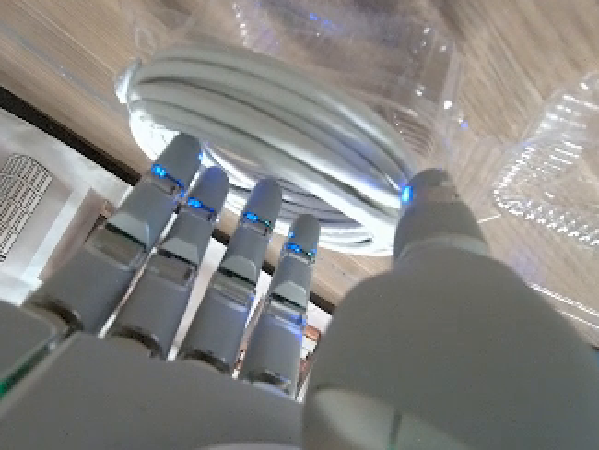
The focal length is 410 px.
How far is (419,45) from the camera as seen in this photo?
6.54 inches

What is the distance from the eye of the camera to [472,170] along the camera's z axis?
23.6cm

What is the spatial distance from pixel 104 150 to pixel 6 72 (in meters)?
0.145

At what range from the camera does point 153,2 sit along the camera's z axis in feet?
0.793

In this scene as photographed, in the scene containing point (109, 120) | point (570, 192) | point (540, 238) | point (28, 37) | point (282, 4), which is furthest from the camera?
point (109, 120)

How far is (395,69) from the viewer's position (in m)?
0.166

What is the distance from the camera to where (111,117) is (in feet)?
1.504

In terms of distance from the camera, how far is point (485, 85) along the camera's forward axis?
0.183 m

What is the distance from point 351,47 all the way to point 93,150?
22.89 inches

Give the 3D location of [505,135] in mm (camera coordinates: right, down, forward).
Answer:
(95, -37, 202)

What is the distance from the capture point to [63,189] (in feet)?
1.900

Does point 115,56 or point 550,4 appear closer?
point 550,4

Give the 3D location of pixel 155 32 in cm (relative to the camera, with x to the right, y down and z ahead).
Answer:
(-9.4, -11.4, 26.9)

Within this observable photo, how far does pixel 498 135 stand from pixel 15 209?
59.6 cm

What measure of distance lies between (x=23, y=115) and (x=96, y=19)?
0.400 metres

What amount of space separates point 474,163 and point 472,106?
4.3cm

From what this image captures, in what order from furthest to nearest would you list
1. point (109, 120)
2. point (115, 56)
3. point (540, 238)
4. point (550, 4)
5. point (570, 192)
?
point (109, 120), point (115, 56), point (540, 238), point (570, 192), point (550, 4)

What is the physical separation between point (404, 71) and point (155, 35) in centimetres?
18.2

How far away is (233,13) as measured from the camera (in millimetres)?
182

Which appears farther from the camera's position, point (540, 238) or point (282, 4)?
point (540, 238)

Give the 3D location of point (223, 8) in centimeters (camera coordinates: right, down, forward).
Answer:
(-3.3, -8.5, 18.2)

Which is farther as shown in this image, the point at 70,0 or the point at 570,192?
the point at 70,0

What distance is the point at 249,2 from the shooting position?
0.593ft
